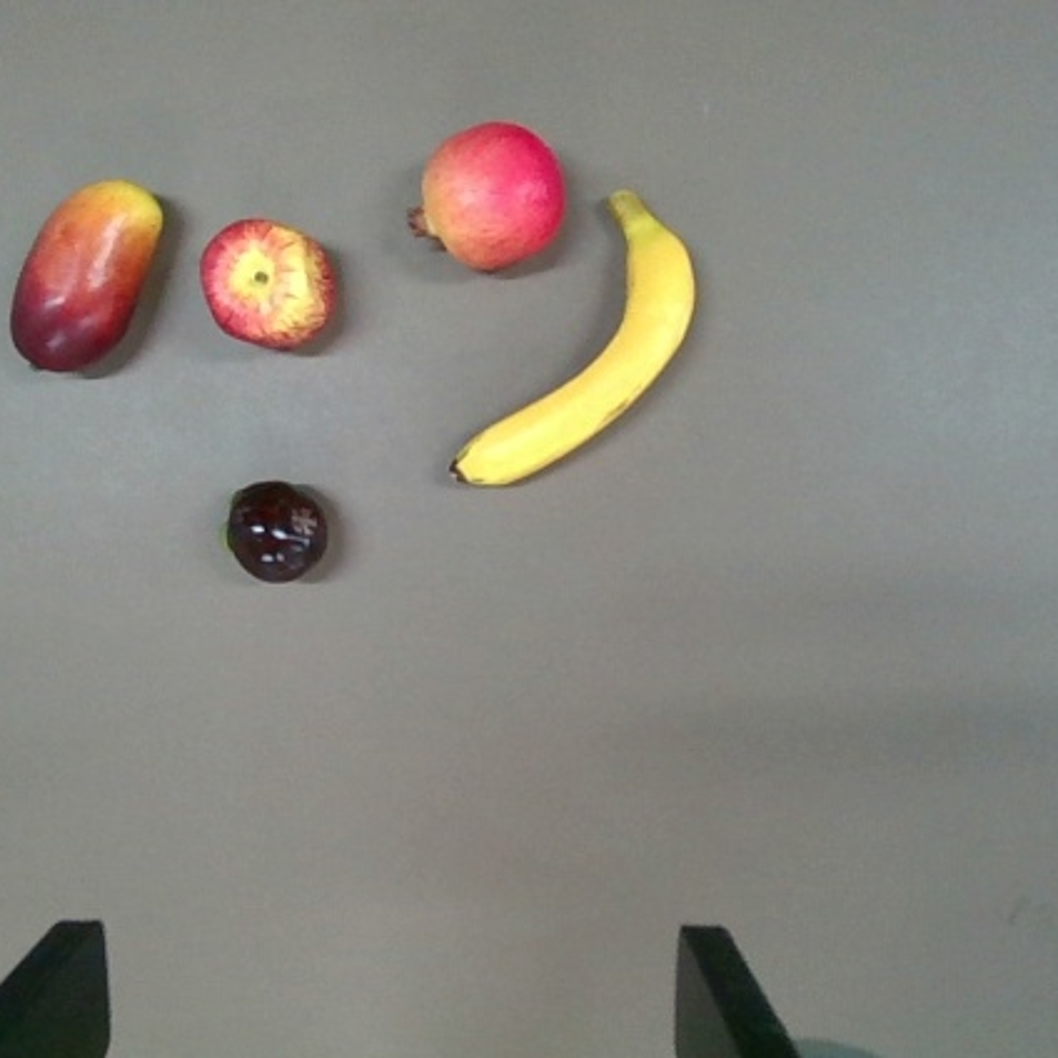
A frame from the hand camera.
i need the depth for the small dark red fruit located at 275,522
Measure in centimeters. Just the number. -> 56.5
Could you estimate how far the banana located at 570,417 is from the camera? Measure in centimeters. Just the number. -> 55.3
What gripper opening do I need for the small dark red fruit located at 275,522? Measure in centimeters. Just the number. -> 5.8
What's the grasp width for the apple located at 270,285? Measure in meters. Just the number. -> 0.076
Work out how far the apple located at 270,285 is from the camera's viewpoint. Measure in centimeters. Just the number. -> 53.2
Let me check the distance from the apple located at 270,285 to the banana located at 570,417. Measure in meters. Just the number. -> 0.182
